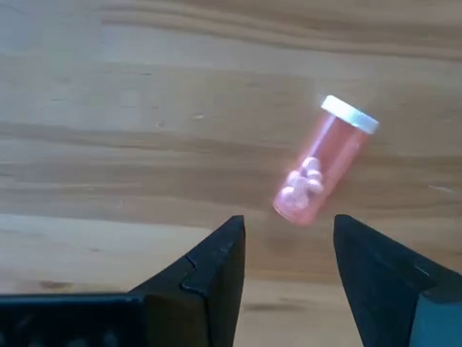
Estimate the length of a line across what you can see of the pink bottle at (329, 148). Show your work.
True size ~ 7.4 cm
Endpoints: (287, 219), (354, 107)
Apparent size = sqrt((354 - 287)**2 + (219 - 107)**2) = 131 px
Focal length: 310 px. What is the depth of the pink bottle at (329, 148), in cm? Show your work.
Distance = focal length * true size / apparent size = 310 * 7.4 / 131 = 17.5 cm
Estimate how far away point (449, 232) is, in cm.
18.7
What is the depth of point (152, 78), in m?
0.16
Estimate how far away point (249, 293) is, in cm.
19.9
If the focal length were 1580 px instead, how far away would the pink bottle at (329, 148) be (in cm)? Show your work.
Distance = focal length * true size / apparent size = 1580 * 7.4 / 131 = 89.3 cm
